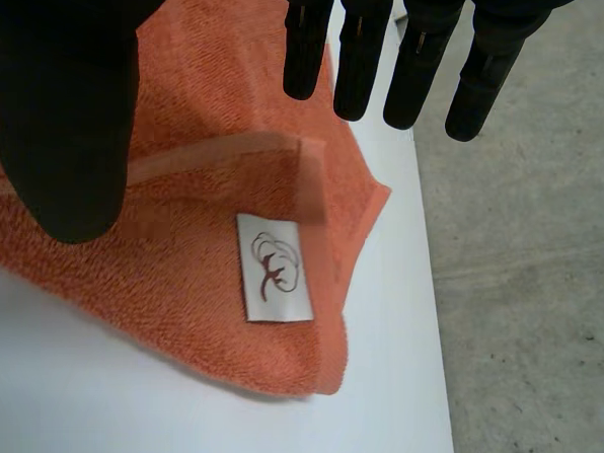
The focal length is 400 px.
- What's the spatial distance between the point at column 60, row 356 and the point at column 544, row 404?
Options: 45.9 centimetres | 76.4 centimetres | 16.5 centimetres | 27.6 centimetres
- 45.9 centimetres
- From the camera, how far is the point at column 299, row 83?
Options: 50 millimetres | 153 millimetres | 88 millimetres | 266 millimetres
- 153 millimetres
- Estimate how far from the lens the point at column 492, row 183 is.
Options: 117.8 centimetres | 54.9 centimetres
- 54.9 centimetres
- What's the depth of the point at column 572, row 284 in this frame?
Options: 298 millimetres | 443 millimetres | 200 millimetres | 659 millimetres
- 443 millimetres
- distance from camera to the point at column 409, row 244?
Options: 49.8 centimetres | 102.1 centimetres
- 49.8 centimetres
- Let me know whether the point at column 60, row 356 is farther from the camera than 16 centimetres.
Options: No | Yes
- No
